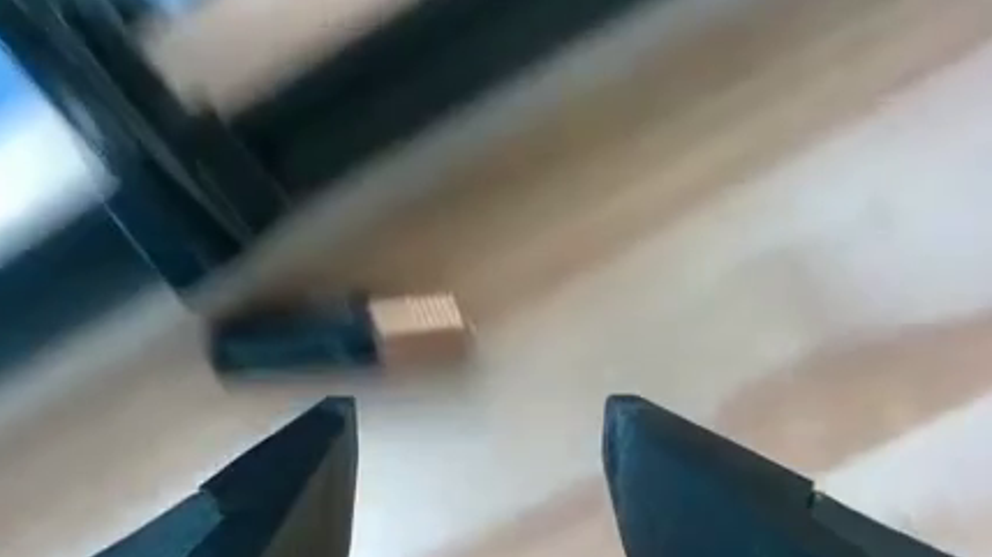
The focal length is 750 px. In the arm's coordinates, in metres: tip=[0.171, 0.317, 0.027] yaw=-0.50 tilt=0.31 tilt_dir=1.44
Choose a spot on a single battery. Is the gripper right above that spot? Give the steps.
Single battery: at (343, 333)
Where the gripper would land: (498, 392)
Error right in the picture ~ -0.028 m
Error up in the picture ~ 0.012 m
Picture right, in the arm's axes = (cos(yaw), sin(yaw)) = (cos(-0.50), sin(-0.50)) = (0.878, -0.479)
Picture up, in the arm's axes = (-sin(yaw), cos(yaw)) = (0.479, 0.878)
Move = error right * picture right + error up * picture up = -0.028 * (0.878, -0.479) + 0.012 * (0.479, 0.878) = (-0.019, 0.024) m
Goal = tip + move = (0.171, 0.317) + (-0.019, 0.024) = (0.152, 0.341) m
Length of the move = sqrt((-0.019)**2 + 0.024**2) = 0.031 m
Lined up (within 0.02 m)? 0.031 >= 0.02, so no
